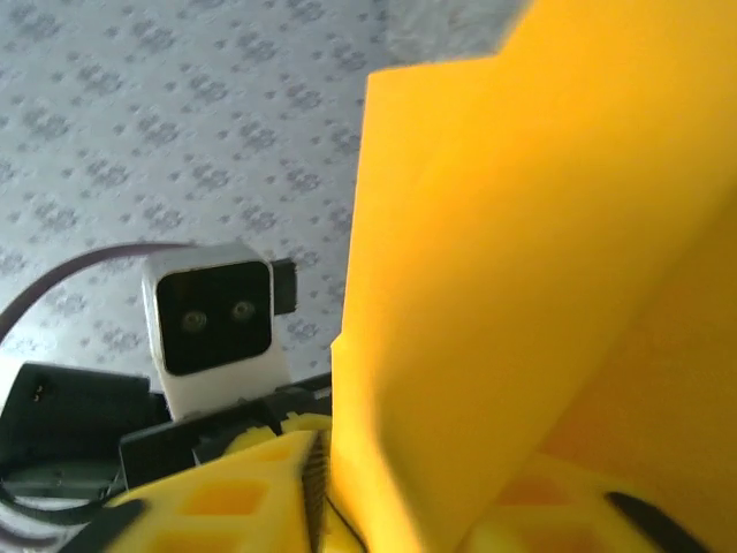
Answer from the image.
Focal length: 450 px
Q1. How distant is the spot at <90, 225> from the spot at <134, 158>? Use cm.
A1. 10.4 cm.

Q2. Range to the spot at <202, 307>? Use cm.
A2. 16.3 cm.

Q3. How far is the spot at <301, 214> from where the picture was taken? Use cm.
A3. 65.0 cm.

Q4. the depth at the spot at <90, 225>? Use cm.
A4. 58.0 cm.

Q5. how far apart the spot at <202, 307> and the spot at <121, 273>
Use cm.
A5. 51.3 cm.

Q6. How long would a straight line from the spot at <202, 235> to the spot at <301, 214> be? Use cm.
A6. 14.0 cm.

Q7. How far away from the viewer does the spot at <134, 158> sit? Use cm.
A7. 57.8 cm.

